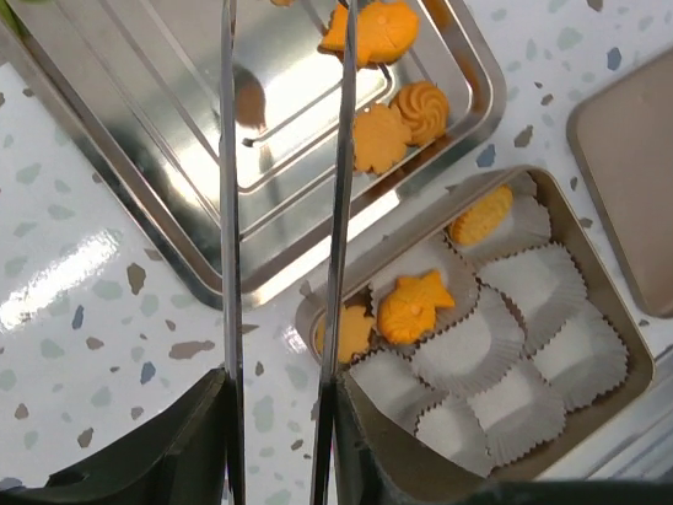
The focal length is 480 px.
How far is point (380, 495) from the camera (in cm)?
6.3
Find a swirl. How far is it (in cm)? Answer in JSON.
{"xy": [423, 103], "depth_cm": 31.6}
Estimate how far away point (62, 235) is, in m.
0.31
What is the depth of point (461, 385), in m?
0.34
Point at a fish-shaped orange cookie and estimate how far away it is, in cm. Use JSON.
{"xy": [387, 25], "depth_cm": 30.1}
